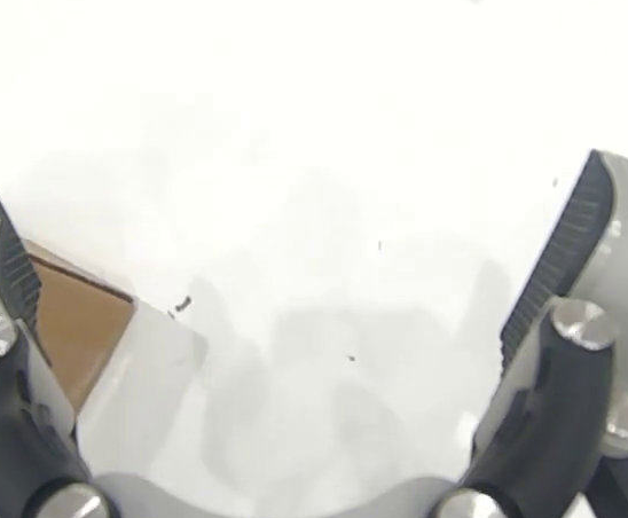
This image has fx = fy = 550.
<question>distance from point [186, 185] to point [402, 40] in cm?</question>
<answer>13.0</answer>
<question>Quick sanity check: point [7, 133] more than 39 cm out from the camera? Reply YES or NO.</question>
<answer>NO</answer>
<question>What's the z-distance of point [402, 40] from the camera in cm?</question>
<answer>26.7</answer>
